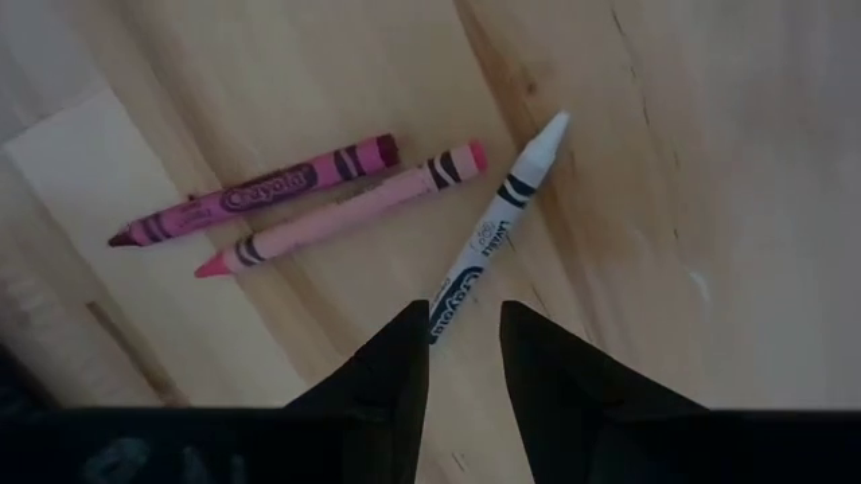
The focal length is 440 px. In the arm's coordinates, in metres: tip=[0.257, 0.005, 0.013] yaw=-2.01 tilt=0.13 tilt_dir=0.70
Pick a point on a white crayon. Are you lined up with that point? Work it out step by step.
White crayon: pixel (491, 242)
Spot straight below the gripper: (475, 294)
Offset right in the image ≈ 0.004 m
Offset up in the image ≈ 0.016 m
Image right, in the arm's axes = (cos(yaw), sin(yaw)) = (cos(-2.01), sin(-2.01)) = (-0.425, -0.905)
Image up, in the arm's axes = (-sin(yaw), cos(yaw)) = (0.905, -0.425)
Move = offset right * image right + offset up * image up = 0.004 * (-0.425, -0.905) + 0.016 * (0.905, -0.425) = (0.013, -0.010) m
Goal = tip + move = (0.257, 0.005) + (0.013, -0.010) = (0.270, -0.005) m
Length of the move = sqrt(0.013^2 + (-0.010)^2) = 0.016 m
Lined up (within 0.02 m)? 0.016 < 0.02, so yes
